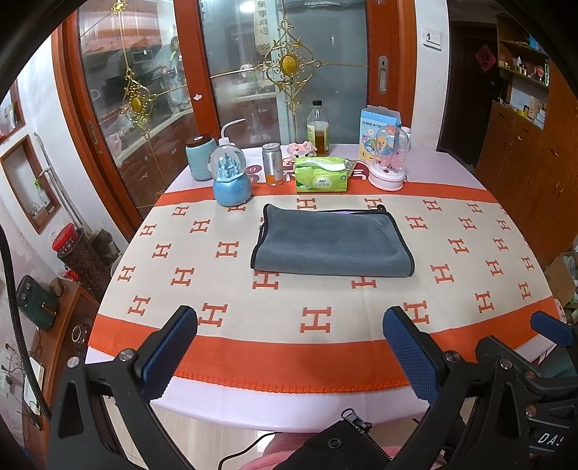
> Compute the depth difference, the spot at (166, 134) minus the spot at (353, 387). Tell me briefly.
The gap is 586 mm.
> In this picture, how far from the camera is the spot at (207, 191)? Tell me briefly.
Depth: 630 mm.
> Tell which is farther away: the spot at (412, 311) or the spot at (158, 127). Tell me briefly.
The spot at (158, 127) is further away.
